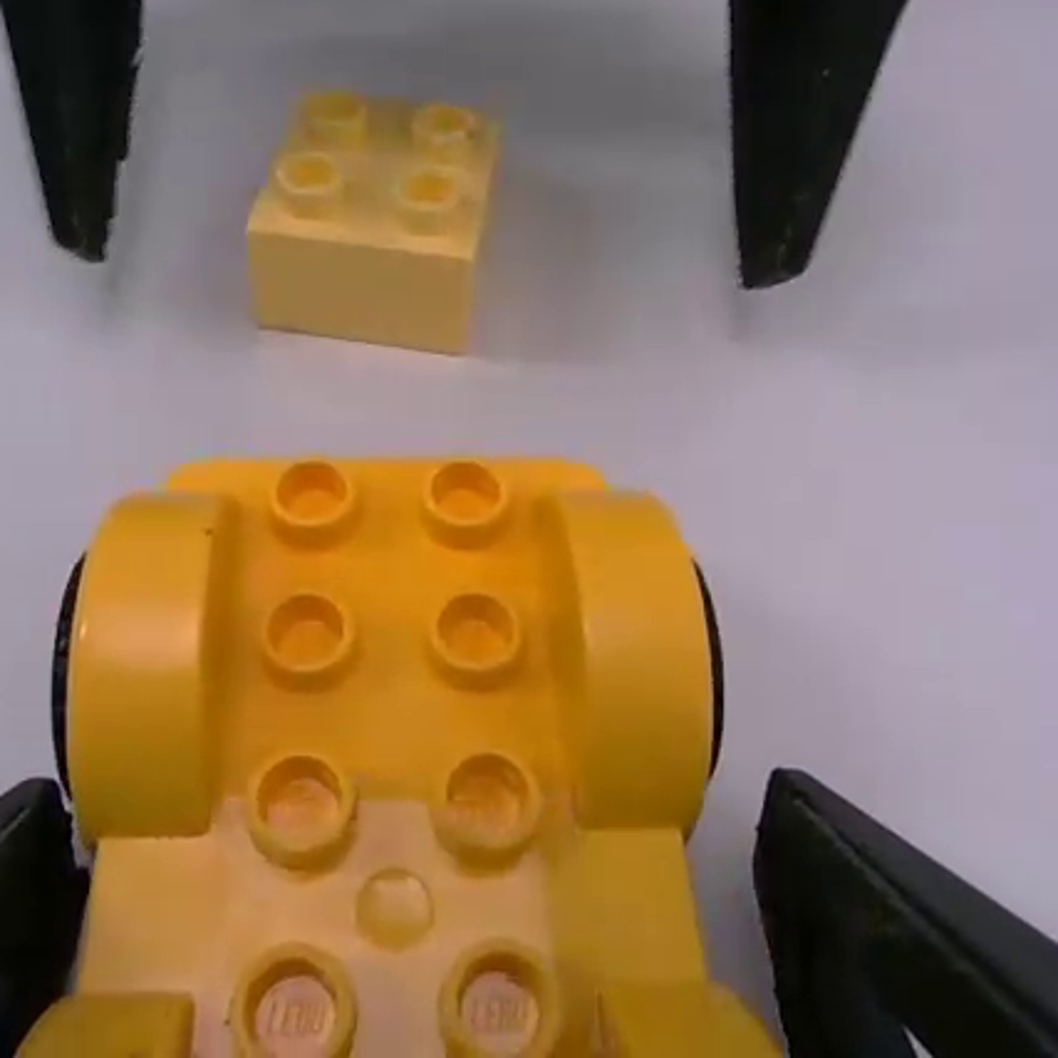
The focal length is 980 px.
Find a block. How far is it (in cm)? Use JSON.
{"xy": [370, 241], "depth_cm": 13.3}
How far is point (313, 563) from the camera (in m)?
0.10
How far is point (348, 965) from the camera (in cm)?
7.7
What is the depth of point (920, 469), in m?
0.14
